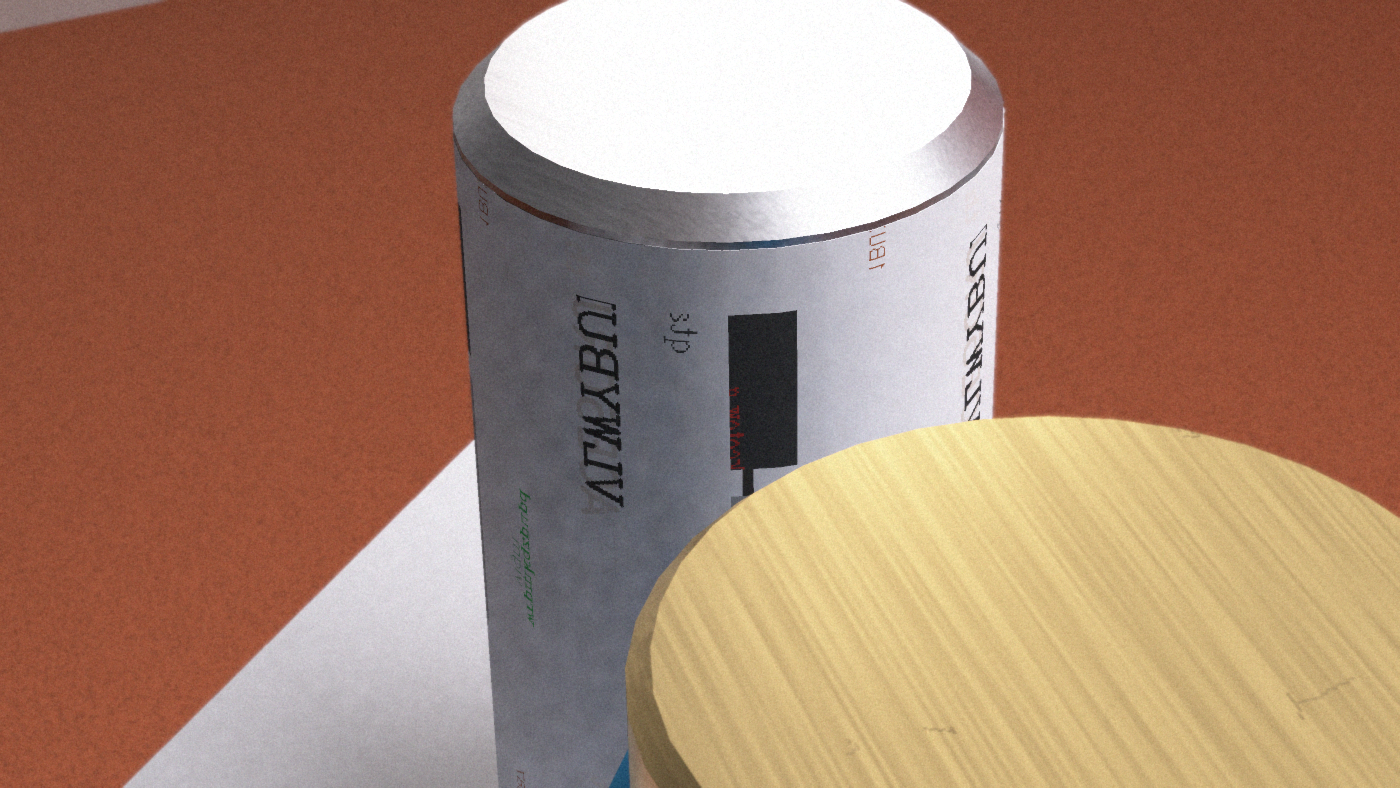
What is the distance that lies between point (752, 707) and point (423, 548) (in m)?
0.269

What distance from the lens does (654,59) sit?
0.368 m

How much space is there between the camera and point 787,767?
22.3 centimetres

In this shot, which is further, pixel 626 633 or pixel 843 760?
pixel 626 633

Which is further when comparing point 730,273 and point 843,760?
point 730,273

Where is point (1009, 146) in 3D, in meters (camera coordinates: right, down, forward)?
(0.333, -0.266, 3.293)

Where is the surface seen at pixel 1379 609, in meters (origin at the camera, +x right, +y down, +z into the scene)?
(0.053, 0.017, 0.238)

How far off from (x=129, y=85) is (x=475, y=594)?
305.5 cm

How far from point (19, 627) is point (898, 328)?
7.670ft

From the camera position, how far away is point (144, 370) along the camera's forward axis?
294.4 centimetres

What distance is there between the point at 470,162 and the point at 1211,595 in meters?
0.140

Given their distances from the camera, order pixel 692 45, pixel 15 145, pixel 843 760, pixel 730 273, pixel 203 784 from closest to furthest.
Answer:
pixel 843 760 → pixel 730 273 → pixel 692 45 → pixel 203 784 → pixel 15 145

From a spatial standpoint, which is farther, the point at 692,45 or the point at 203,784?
the point at 203,784

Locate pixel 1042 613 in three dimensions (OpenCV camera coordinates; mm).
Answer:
(27, 17, 239)

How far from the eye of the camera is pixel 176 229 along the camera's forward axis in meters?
3.174

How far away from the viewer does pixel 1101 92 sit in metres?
3.395

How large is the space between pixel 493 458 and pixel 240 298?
2.714m

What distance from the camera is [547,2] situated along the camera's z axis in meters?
3.615

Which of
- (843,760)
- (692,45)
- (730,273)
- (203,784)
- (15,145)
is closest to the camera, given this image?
(843,760)

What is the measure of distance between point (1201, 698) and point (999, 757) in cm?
1.7

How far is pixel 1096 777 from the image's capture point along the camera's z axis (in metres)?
0.222

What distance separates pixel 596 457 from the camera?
36.0cm

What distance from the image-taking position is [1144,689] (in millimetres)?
230
